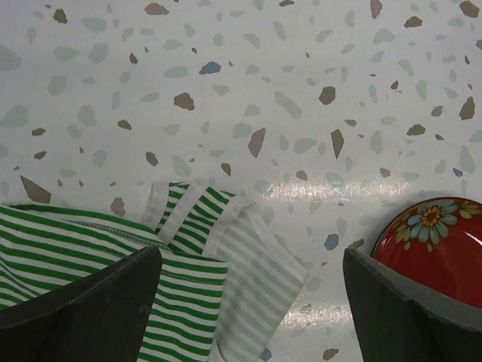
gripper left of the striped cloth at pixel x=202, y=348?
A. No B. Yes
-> A
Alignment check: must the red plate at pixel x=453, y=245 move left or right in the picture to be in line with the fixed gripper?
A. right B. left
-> B
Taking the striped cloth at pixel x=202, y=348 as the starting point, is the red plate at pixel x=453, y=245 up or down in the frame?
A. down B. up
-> B
